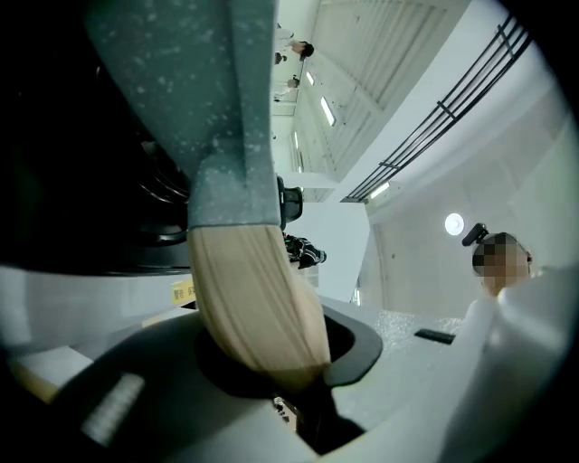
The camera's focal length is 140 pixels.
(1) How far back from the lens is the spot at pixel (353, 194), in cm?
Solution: 356.9 cm.
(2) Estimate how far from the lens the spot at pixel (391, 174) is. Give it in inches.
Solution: 99.8 in.
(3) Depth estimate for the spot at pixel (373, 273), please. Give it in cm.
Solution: 514.3 cm.
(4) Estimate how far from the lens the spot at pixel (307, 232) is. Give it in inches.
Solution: 126.8 in.
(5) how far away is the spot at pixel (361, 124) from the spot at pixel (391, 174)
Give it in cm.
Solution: 131.5 cm.
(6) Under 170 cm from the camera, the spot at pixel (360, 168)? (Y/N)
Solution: N.
